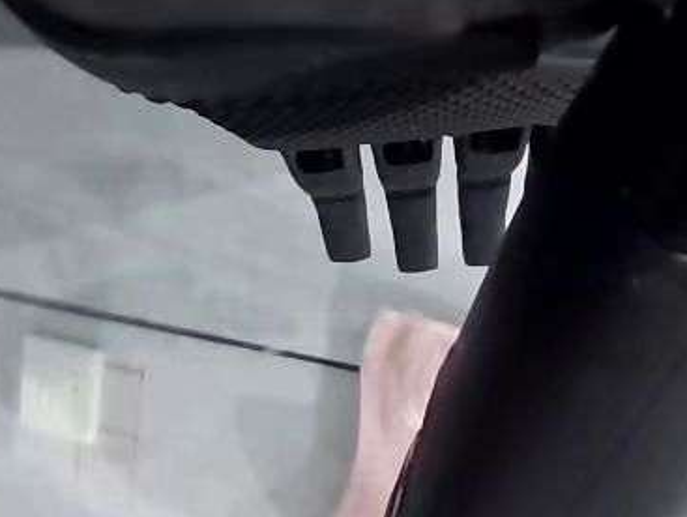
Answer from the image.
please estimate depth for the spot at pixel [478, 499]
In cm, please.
About 5.8 cm.
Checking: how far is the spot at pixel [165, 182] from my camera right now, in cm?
About 53.1 cm.
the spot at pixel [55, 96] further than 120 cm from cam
No.
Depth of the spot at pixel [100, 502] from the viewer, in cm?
About 54.9 cm.
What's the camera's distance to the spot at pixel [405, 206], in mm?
About 184 mm.
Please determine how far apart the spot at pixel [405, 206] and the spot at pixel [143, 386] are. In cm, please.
About 41.9 cm.
